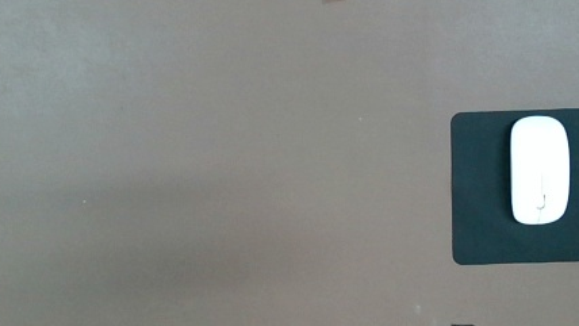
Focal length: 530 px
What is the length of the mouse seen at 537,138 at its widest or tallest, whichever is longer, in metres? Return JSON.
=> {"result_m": 0.112}
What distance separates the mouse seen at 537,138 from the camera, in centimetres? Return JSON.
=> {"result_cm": 53.2}
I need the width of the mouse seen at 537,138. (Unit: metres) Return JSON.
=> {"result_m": 0.059}
